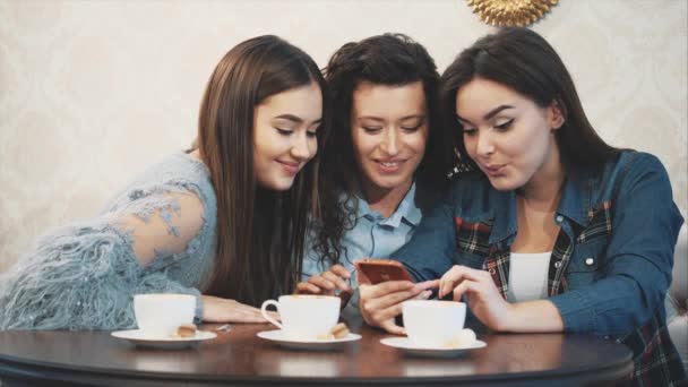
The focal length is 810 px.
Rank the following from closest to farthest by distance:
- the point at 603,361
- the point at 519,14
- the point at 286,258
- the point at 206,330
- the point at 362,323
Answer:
the point at 603,361, the point at 206,330, the point at 362,323, the point at 286,258, the point at 519,14

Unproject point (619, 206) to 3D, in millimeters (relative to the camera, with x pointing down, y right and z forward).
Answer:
(30, 640, 1872)

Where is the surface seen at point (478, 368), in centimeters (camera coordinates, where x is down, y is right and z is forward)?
(23, 18, 107)

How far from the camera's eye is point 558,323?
61.7 inches

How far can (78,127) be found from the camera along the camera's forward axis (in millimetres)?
4031

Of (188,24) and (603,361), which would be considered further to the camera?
(188,24)

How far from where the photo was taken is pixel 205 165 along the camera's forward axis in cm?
195

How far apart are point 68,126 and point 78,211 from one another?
430 mm

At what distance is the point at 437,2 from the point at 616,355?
267cm

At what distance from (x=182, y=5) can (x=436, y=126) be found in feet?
6.95

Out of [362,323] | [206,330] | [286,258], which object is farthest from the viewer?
[286,258]

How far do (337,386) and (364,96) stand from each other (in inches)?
52.0

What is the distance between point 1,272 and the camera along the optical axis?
4156 mm

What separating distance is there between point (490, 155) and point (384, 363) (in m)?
0.97

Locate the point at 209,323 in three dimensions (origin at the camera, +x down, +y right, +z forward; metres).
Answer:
(0.26, -0.27, 1.64)

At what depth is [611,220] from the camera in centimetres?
189

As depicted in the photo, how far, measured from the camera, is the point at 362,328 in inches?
64.4

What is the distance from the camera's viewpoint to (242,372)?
1.01m

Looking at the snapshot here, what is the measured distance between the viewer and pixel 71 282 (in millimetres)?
1501

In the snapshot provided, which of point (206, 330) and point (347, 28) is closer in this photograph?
point (206, 330)

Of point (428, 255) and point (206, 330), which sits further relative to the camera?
point (428, 255)

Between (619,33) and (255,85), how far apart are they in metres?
2.08

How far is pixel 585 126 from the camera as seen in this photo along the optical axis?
202 centimetres
